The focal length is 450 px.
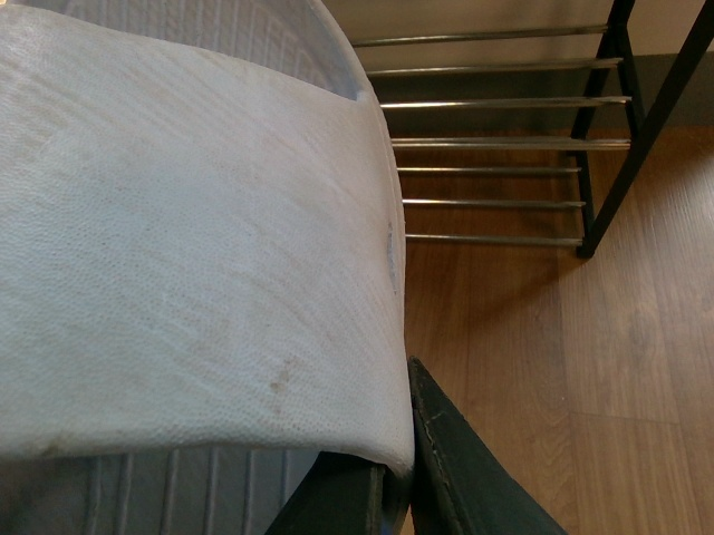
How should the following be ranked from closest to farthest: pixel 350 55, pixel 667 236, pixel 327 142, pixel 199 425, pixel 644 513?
pixel 199 425 → pixel 327 142 → pixel 350 55 → pixel 644 513 → pixel 667 236

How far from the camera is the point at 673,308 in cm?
54.1

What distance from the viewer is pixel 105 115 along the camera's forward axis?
0.07m

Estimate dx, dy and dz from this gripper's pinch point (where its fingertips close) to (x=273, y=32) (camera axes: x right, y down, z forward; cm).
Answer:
(-2.8, -7.9, 0.4)

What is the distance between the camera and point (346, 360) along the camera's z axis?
67 mm

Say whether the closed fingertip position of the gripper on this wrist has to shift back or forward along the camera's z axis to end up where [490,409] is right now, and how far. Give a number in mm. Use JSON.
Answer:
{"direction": "forward", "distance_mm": 424}

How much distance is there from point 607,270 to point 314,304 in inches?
24.15

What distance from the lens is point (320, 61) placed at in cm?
10.3

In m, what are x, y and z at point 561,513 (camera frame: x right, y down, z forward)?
(0.217, 0.255, 0.467)

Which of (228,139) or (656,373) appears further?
(656,373)

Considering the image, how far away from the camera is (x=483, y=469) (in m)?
0.07

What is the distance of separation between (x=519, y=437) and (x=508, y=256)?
0.790 feet

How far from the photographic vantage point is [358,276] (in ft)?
0.24

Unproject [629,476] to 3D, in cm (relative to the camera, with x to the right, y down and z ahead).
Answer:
(29.3, 21.9, 47.2)

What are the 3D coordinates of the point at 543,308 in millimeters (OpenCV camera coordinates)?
(241, 46, 572)

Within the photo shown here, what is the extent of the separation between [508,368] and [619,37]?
1.338ft

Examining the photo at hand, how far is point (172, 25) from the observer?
104 mm

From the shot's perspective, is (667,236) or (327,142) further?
(667,236)

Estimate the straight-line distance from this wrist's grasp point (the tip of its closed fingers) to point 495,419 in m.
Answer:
0.47

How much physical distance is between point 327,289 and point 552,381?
0.53 meters

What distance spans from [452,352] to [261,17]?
510 mm

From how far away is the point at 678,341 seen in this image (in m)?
0.52

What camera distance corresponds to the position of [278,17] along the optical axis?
0.10 metres

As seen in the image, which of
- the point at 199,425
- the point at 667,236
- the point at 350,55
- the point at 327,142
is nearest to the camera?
the point at 199,425

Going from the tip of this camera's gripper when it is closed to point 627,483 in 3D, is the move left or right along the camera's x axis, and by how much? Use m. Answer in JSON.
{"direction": "right", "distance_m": 0.281}

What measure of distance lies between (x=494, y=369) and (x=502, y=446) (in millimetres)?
90

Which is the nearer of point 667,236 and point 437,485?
point 437,485
